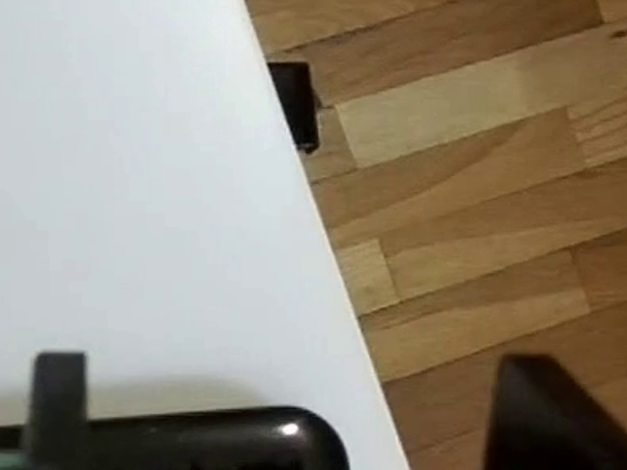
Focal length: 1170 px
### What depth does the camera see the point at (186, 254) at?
293 millimetres

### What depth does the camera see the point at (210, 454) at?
269 millimetres

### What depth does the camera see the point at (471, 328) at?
1117 millimetres

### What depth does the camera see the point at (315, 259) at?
302 millimetres

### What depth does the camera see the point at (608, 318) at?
1161 millimetres

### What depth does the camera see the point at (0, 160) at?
284 millimetres

